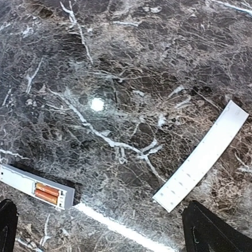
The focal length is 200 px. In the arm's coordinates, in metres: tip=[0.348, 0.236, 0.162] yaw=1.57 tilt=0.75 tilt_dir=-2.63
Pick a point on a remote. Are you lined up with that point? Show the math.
Remote: pixel (35, 187)
Spot straight below the gripper: (152, 177)
Offset right in the picture ≈ -0.168 m
Offset up in the picture ≈ -0.024 m
Picture right, in the arm's axes = (cos(yaw), sin(yaw)) = (cos(1.57), sin(1.57)) = (0.001, 1.000)
Picture up, in the arm's axes = (-sin(yaw), cos(yaw)) = (-1.000, 0.001)
Move = offset right × picture right + offset up × picture up = -0.168 × (0.001, 1.000) + (-0.024) × (-1.000, 0.001) = (0.024, -0.168) m
New position = tip + move = (0.348, 0.236) + (0.024, -0.168) = (0.372, 0.068) m
Distance to move = √(0.024² + (-0.168)²) = 0.170 m
Lined up (within 0.02 m)? 0.170 ≥ 0.02, so no
